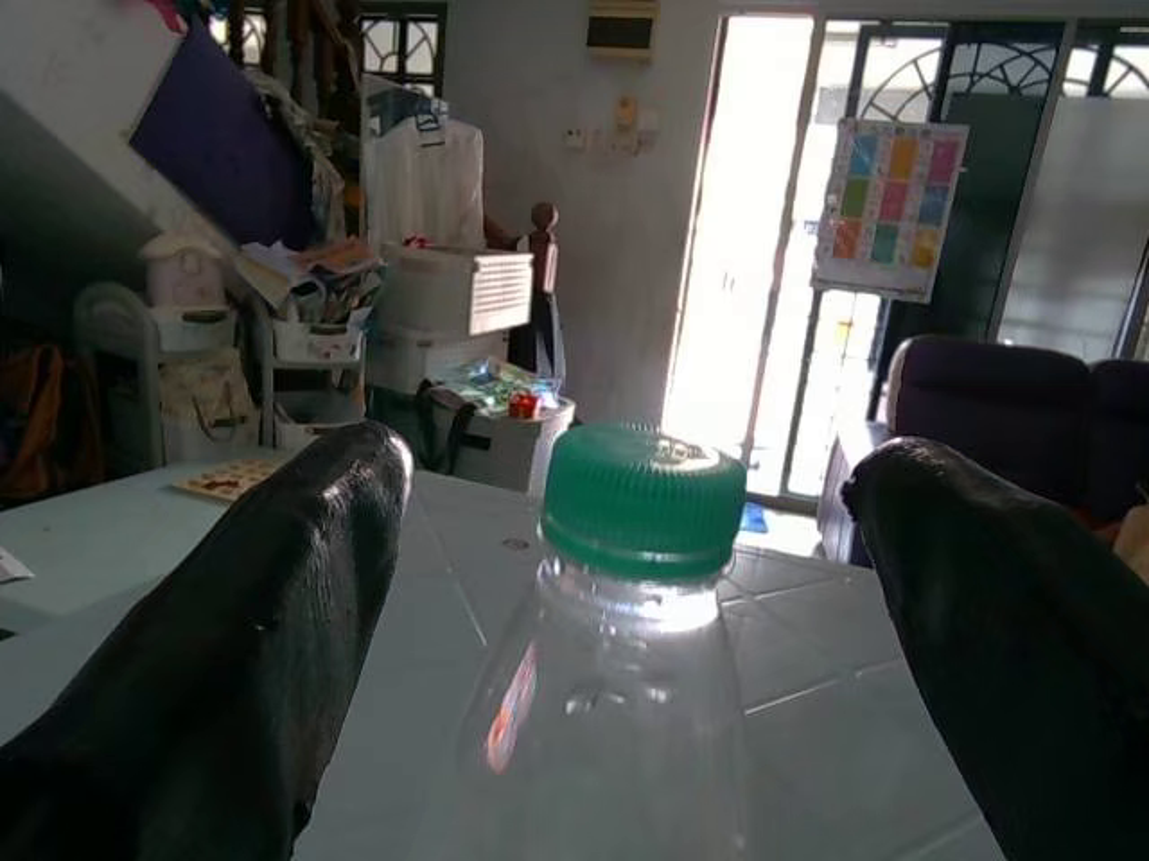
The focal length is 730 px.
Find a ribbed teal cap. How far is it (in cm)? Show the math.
Location: (643, 503)
Opposite edges: (547, 483), (736, 527)
Size in the image = √((736 - 547)² + (527 - 483)²) = 194 px
True size ≈ 2.8 cm
Distance from the camera = focal length × true size / size in the image = 730 × 2.8 / 194 = 10.5 cm
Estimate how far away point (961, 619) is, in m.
0.076
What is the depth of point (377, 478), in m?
0.089
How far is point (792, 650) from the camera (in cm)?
49.1
